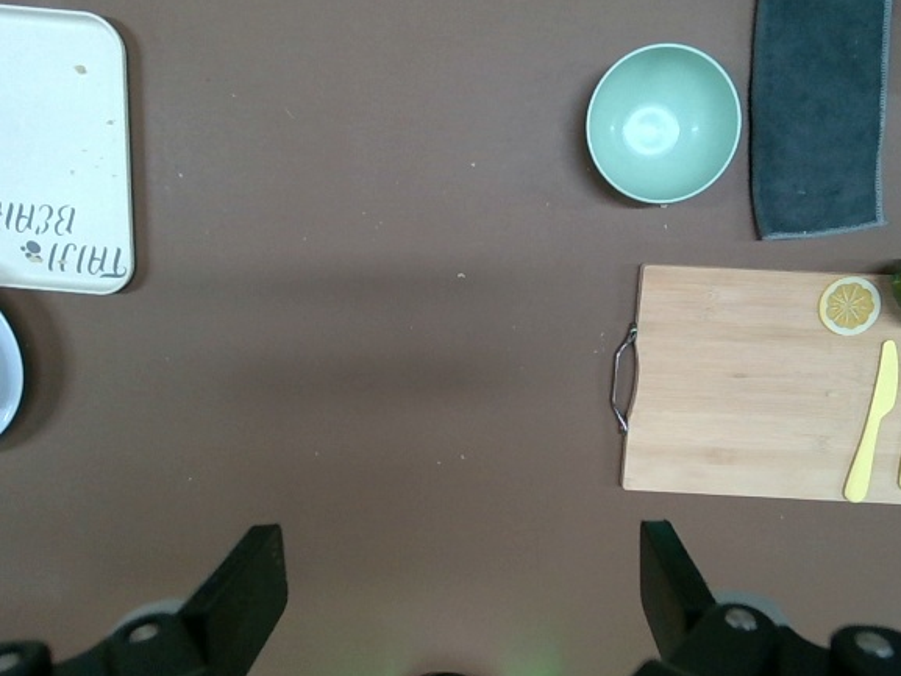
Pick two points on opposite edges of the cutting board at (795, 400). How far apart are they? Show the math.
Physical span ≈ 23.6 cm
Edge pixels: (791, 497), (802, 272)
Apparent span = √((802 - 791)² + (497 - 272)²) = 225 px
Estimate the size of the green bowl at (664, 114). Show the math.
Physical span ≈ 13.4 cm
Edge pixels: (607, 179), (720, 67)
Apparent span = √((720 - 607)² + (179 - 67)²) = 159 px
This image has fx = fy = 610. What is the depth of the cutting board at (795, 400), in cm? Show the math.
Depth = focal length × physical span / apparent span = 610 × 23.6 / 225 = 64.0 cm
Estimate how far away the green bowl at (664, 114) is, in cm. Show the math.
Depth = focal length × physical span / apparent span = 610 × 13.4 / 159 = 51.4 cm
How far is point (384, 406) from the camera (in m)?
0.63
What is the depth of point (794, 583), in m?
0.66
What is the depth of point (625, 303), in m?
0.60
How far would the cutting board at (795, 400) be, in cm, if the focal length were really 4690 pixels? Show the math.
Depth = focal length × physical span / apparent span = 4690 × 23.6 / 225 = 491.9 cm
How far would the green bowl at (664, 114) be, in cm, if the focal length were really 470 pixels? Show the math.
Depth = focal length × physical span / apparent span = 470 × 13.4 / 159 = 39.6 cm
